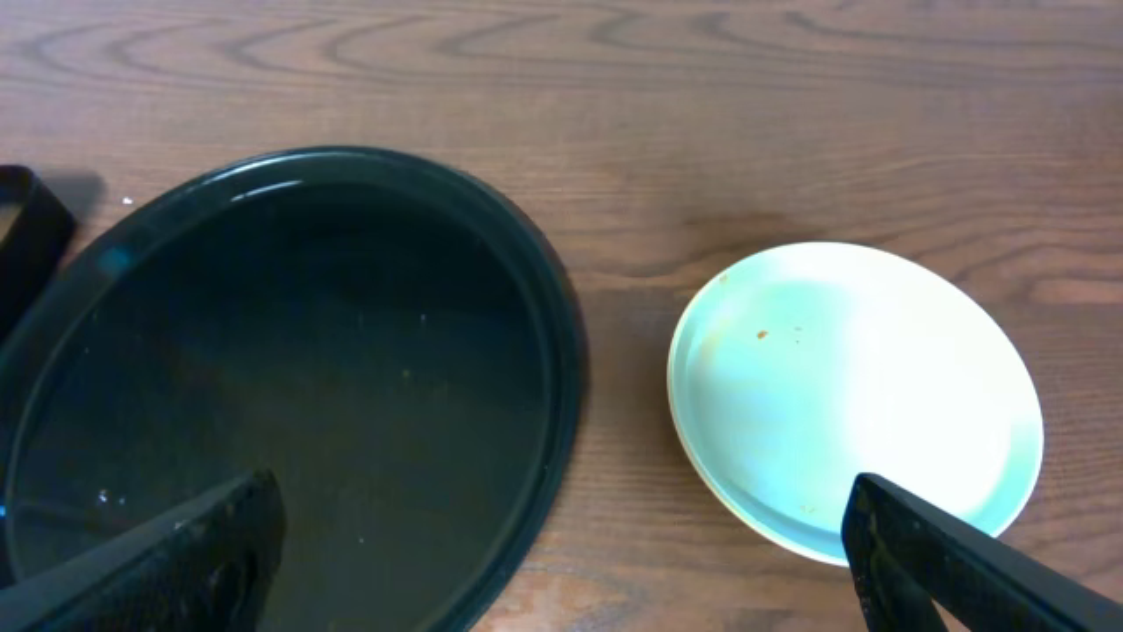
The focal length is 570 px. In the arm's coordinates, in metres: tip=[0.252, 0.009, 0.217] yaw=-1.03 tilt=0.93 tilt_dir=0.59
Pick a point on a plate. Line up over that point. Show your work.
Plate: pixel (848, 371)
Spot straight below the gripper: (587, 592)
Offset right in the image ~ 0.154 m
Offset up in the image ~ 0.115 m
Image right, in the arm's axes = (cos(yaw), sin(yaw)) = (cos(-1.03), sin(-1.03)) = (0.515, -0.857)
Image up, in the arm's axes = (-sin(yaw), cos(yaw)) = (0.857, 0.515)
Move = offset right * image right + offset up * image up = 0.154 * (0.515, -0.857) + 0.115 * (0.857, 0.515) = (0.178, -0.073) m
New position = tip + move = (0.252, 0.009) + (0.178, -0.073) = (0.430, -0.064) m
Length of the move = sqrt(0.178**2 + (-0.073)**2) = 0.192 m
Lined up before moving (within 0.02 m)? 0.192 >= 0.02, so no
